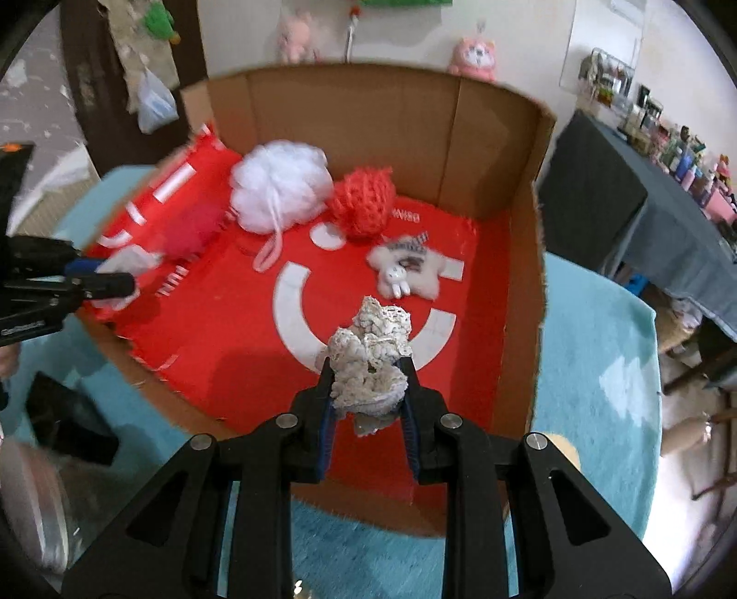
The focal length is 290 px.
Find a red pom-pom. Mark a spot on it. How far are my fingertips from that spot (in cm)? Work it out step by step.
Where the fingertips would meet: pixel (368, 372), depth: about 12.9 cm
Red pom-pom: pixel (362, 202), depth: about 20.5 cm
Forward = object depth - fingertip depth = 20.5 - 12.9 = 7.6 cm
Right of the fingertips: about -0.4 cm
Down from the fingertips: about -10.4 cm
Straight-line distance = sqrt(forward^2 + right^2 + down^2) = sqrt(7.6^2 + (-0.4)^2 + (-10.4)^2) = 12.9 cm
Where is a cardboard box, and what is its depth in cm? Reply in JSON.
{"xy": [464, 146], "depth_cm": 21.1}
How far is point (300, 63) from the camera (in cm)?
19.2
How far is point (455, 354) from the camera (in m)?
0.18
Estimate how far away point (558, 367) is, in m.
0.18
